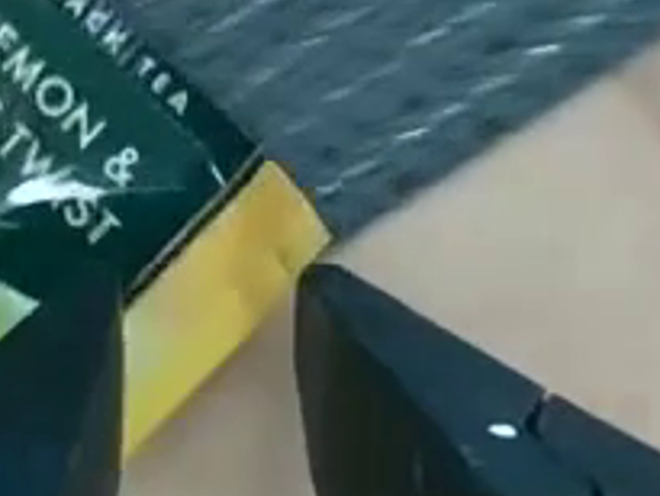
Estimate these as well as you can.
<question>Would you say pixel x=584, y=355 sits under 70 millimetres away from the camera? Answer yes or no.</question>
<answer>No</answer>
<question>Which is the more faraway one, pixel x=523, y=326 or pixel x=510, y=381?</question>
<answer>pixel x=523, y=326</answer>
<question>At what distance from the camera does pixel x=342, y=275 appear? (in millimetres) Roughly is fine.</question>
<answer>106</answer>
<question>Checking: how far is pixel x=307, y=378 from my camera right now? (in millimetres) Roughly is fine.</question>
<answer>106</answer>
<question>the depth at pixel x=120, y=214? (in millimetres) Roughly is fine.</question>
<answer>115</answer>
